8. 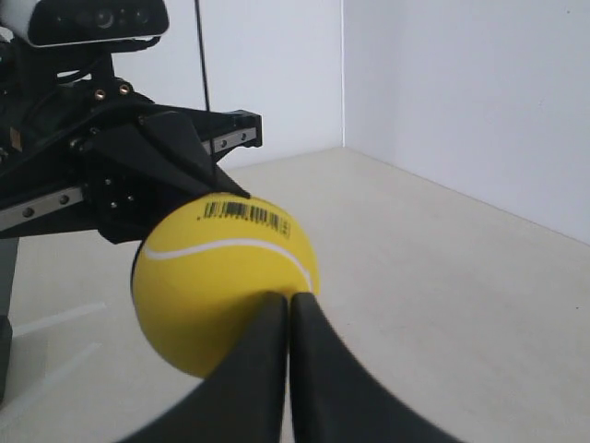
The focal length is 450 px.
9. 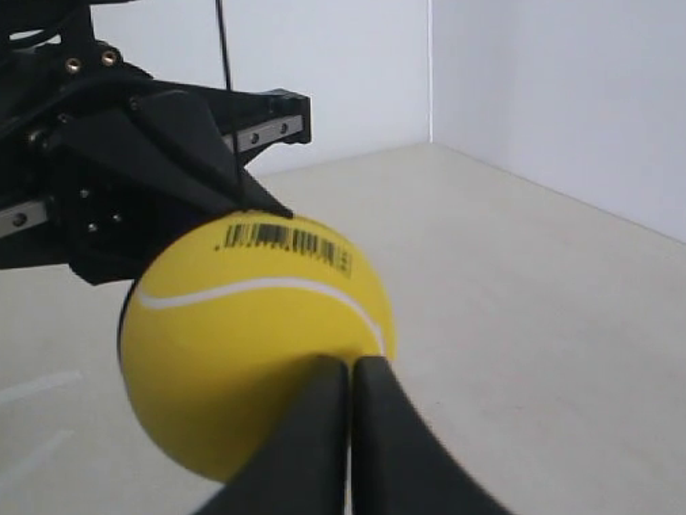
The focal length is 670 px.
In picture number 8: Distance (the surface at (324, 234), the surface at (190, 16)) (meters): 0.453
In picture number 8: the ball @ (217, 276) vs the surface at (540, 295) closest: ball @ (217, 276)
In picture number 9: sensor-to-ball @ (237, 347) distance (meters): 0.115
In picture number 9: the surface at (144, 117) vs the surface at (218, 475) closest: surface at (218, 475)
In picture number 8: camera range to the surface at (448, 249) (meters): 0.602
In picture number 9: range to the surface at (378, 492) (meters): 0.077
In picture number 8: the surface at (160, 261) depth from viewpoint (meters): 0.118
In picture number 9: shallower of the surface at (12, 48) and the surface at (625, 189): surface at (12, 48)
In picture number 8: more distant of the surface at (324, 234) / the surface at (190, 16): surface at (190, 16)
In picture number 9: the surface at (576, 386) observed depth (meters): 0.480
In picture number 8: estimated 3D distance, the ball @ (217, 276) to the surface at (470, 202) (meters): 0.699
